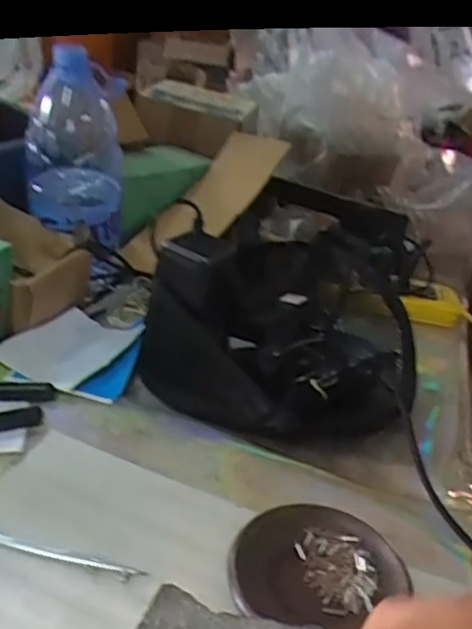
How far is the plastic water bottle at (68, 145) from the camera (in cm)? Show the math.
Edges: (76, 44), (72, 231)
True span: about 19.6 cm
Span in the image = sqrt((76 - 72)^2 + (231 - 44)^2) = 187 px
Focal length: about 670 px
Depth = focal length * true span / span in the image = 670 * 19.6 / 187 = 70.2 cm
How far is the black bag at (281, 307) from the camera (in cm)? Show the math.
Edges: (140, 353), (416, 355)
True span: about 26.9 cm
Span in the image = sqrt((416 - 140)^2 + (355 - 353)^2) = 276 px
Depth = focal length * true span / span in the image = 670 * 26.9 / 276 = 65.3 cm
